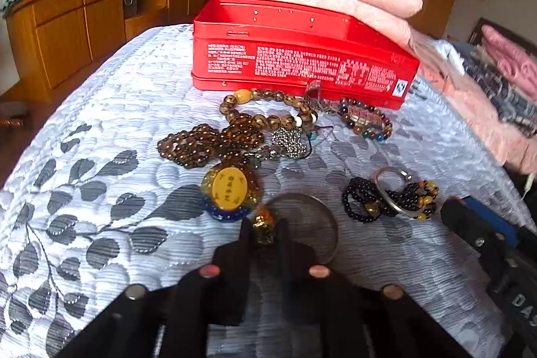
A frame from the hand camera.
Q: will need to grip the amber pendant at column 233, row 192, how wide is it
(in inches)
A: Around 1.3 inches
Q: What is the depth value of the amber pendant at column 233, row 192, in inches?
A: Around 5.3 inches
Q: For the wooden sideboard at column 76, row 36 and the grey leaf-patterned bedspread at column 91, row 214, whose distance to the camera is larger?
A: The wooden sideboard
